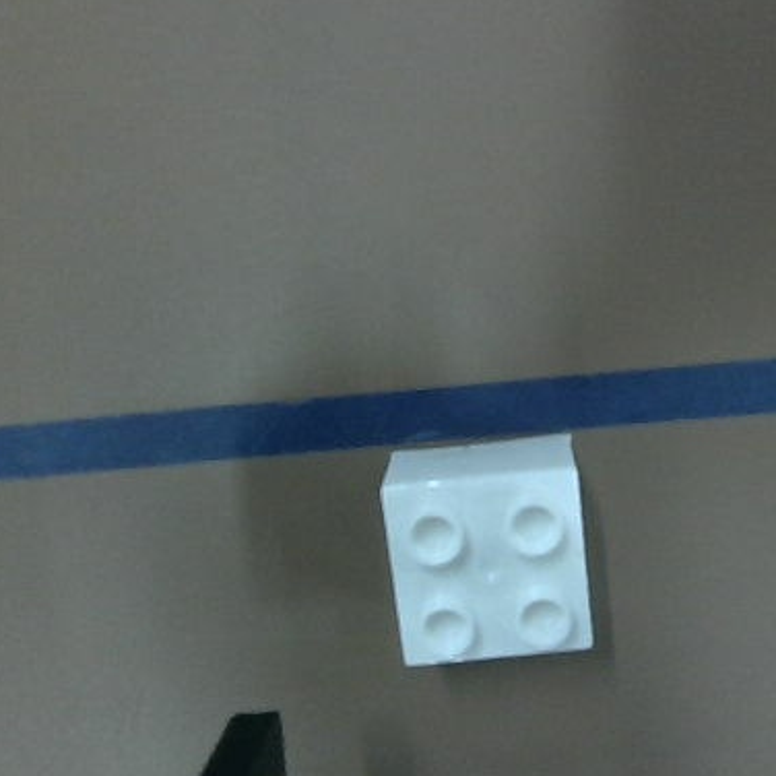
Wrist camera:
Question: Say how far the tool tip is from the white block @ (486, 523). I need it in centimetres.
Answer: 3.8 centimetres.

